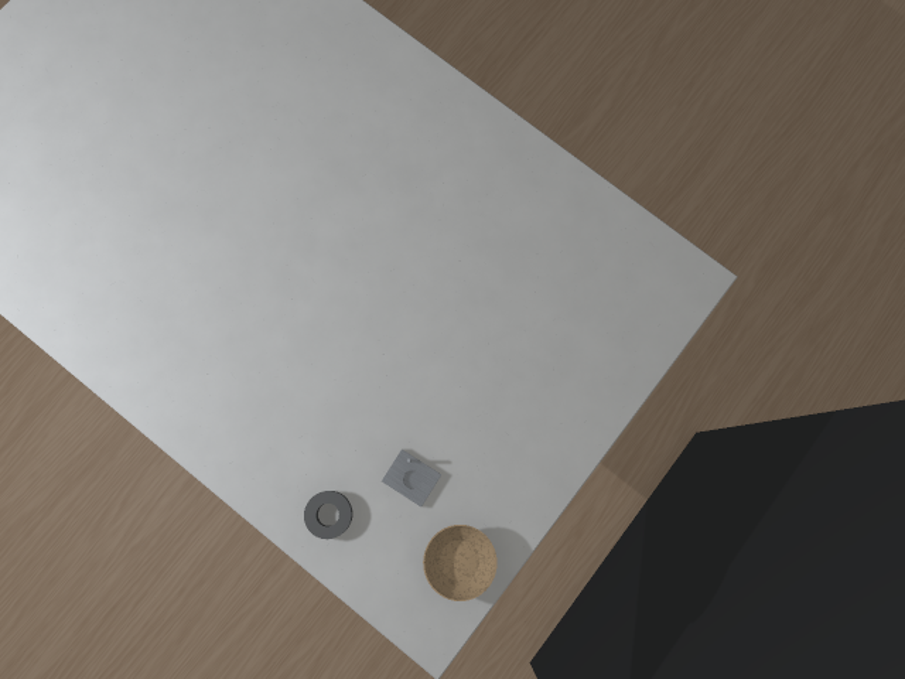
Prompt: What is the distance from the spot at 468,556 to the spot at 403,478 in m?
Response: 0.14

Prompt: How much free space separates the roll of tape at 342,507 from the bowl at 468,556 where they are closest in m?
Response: 0.11

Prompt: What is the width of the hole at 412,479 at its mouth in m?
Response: 0.03

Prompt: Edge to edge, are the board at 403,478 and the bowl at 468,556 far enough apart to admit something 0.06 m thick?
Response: No.

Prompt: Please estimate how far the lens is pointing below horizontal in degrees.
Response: 80

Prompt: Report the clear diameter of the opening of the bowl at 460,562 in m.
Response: 0.10

